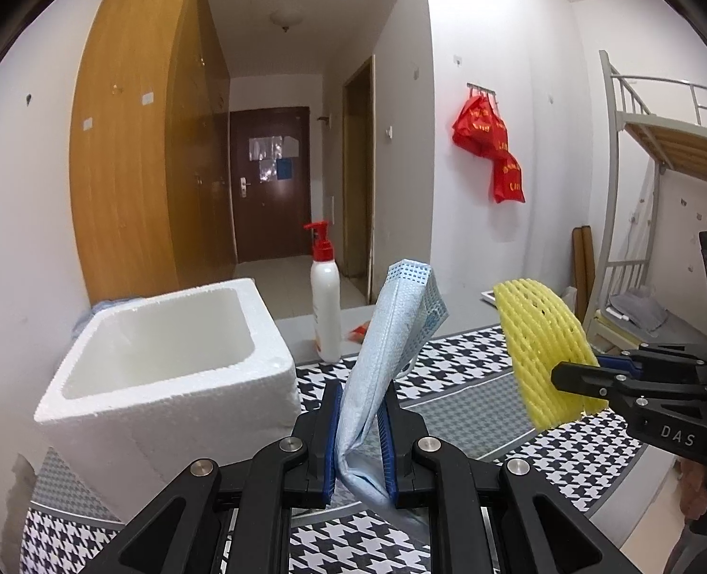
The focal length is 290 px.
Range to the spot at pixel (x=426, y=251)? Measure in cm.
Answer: Roughly 152.0 centimetres
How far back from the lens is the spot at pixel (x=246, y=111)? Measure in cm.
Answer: Roughly 311.2 centimetres
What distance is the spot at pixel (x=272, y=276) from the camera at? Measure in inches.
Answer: Roughly 126.0 inches
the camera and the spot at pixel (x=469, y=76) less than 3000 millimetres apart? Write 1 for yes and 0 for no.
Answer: 1
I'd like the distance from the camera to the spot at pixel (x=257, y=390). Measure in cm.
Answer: Roughly 14.1 centimetres
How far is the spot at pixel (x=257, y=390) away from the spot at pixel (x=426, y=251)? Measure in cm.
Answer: Roughly 146.7 centimetres
